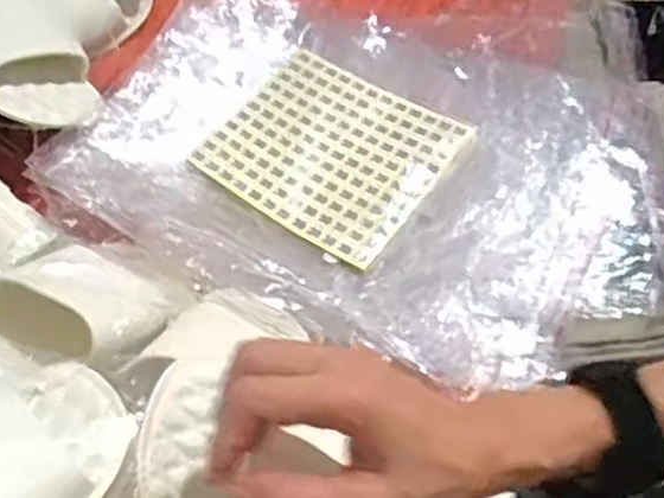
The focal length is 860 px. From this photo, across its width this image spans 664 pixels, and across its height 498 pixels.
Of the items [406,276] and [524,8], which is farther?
[524,8]

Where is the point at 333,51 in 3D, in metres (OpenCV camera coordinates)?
(0.002, -0.174, 0.752)

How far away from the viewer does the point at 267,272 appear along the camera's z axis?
0.59 m

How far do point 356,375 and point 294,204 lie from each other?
11.86 inches

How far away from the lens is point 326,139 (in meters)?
0.69

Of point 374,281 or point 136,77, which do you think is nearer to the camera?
point 374,281

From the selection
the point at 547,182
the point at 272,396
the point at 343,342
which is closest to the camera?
the point at 272,396

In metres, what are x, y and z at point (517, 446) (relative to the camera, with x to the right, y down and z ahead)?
(0.080, 0.085, 0.370)

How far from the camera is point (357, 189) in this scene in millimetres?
660

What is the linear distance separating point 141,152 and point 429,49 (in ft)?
0.84

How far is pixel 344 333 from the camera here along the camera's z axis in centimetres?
58.1

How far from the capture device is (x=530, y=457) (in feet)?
1.20

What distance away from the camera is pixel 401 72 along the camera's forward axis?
726 mm

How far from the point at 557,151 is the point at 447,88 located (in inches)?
4.15

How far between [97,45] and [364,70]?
235mm

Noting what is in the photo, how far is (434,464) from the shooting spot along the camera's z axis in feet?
1.16

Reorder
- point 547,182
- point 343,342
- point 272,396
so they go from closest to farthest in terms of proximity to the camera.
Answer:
point 272,396, point 343,342, point 547,182

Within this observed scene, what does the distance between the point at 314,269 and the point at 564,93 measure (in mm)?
252

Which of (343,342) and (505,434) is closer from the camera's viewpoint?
(505,434)

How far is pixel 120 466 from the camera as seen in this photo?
0.45 meters

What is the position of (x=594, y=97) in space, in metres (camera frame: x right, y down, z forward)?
(0.208, -0.120, 0.678)

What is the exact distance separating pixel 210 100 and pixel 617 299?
353mm

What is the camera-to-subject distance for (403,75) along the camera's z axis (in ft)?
2.38
